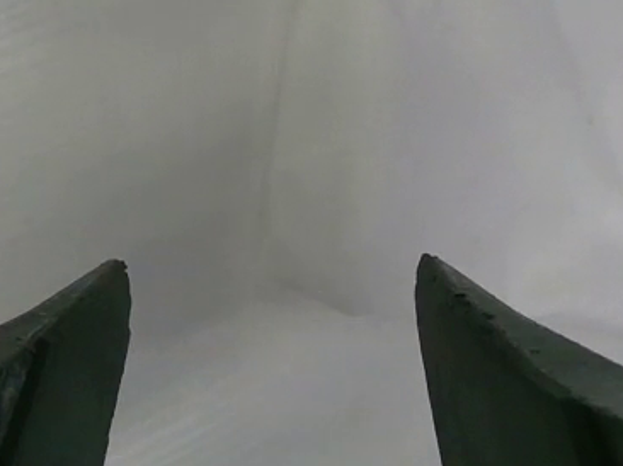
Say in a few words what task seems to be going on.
Possibly handling or folding cloth.
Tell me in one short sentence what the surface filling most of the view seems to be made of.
It seems to be made of fabric.
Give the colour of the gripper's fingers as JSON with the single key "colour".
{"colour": "black"}
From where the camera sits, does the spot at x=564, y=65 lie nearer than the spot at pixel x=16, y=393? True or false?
false
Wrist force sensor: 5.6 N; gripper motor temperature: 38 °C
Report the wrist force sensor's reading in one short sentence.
The wrist force sensor reads 5.6 N.
